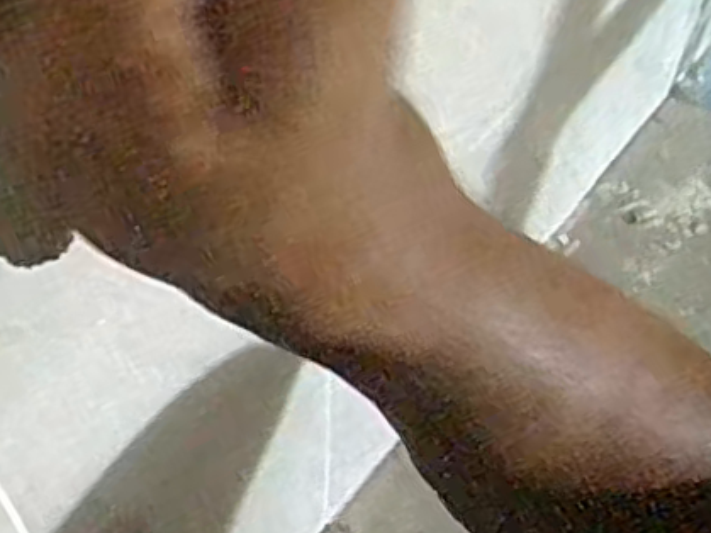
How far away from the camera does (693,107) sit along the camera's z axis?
1.263 m

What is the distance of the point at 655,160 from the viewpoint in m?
1.212

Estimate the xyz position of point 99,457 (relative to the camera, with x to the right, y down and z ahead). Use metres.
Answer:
(-0.133, 0.099, 0.533)

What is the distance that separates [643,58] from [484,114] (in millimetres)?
477

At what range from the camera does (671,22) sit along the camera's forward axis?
1179 mm

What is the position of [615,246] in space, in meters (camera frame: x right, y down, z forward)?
(0.298, -0.022, 1.165)

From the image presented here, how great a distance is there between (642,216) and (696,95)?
21.0 cm

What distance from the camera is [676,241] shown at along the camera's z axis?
45.44 inches

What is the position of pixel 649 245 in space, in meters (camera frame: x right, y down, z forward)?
(0.336, -0.024, 1.162)

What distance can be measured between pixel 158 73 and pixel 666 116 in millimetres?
1197

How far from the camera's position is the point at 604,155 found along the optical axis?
1186 millimetres

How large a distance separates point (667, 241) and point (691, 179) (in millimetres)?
92

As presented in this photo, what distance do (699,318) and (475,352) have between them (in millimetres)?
988

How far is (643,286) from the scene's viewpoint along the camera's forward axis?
1.166 m

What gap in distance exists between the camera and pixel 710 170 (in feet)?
3.935

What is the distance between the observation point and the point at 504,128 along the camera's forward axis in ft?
2.651

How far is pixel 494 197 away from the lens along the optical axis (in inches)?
33.83

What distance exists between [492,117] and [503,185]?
0.086 metres
